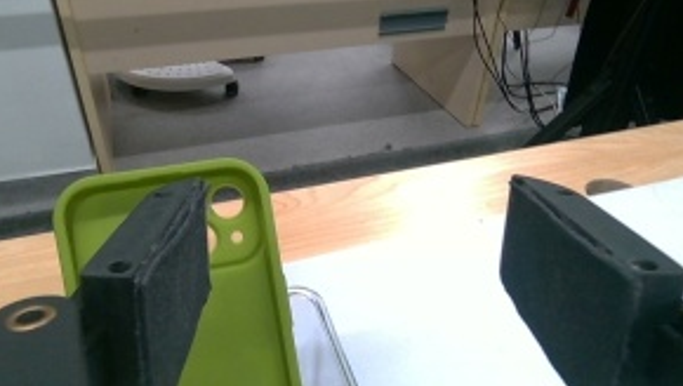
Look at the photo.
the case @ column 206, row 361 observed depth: 18.6 cm
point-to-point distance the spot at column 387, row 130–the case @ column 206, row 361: 160.1 cm
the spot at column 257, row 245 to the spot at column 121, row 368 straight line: 12.7 cm
